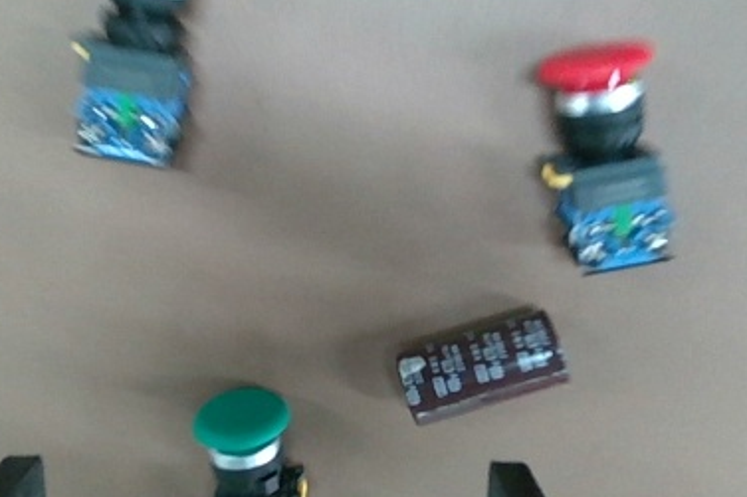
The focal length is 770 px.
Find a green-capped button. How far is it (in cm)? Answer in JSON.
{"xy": [236, 422], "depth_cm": 30.1}
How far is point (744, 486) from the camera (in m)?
0.324
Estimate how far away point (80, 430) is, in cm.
33.1
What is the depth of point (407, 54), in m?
0.287
